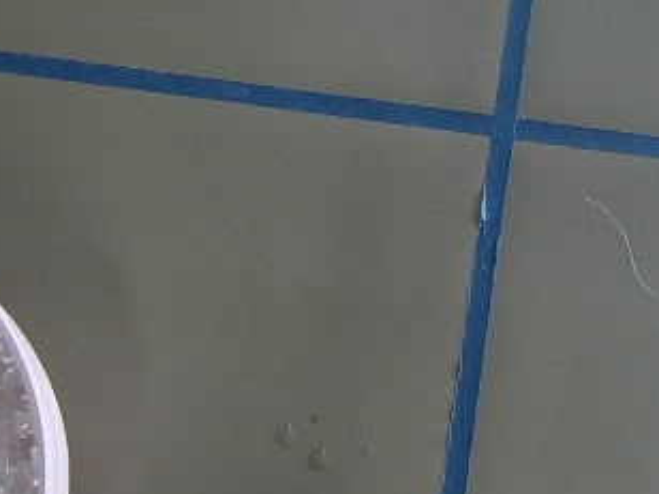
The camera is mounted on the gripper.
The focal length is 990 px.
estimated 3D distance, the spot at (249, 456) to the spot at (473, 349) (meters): 0.11
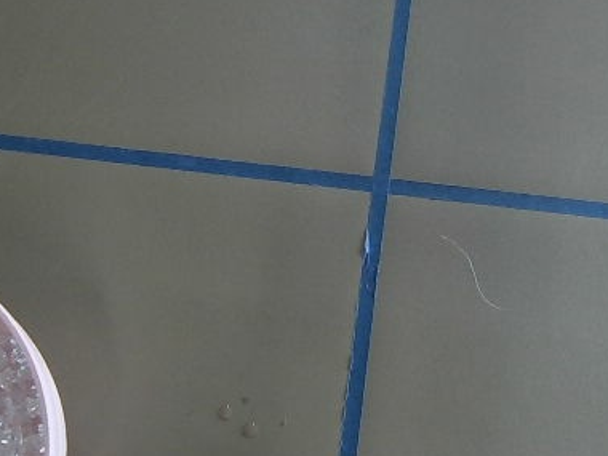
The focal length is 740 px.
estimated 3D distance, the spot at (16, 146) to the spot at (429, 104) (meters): 0.26
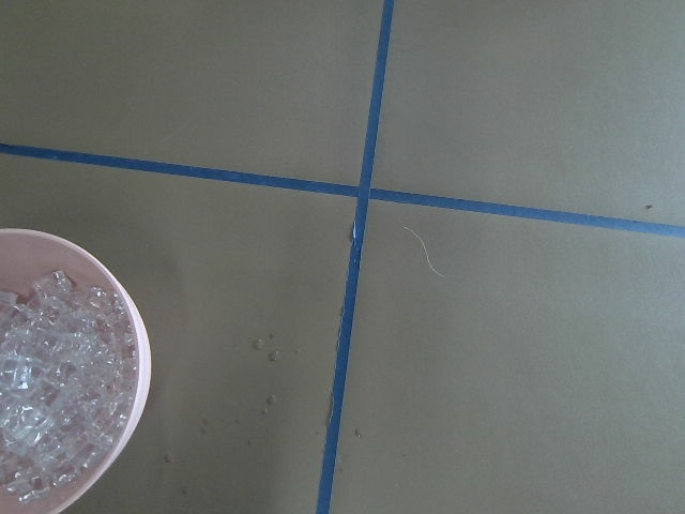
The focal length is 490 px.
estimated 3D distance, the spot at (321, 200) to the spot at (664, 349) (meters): 0.33
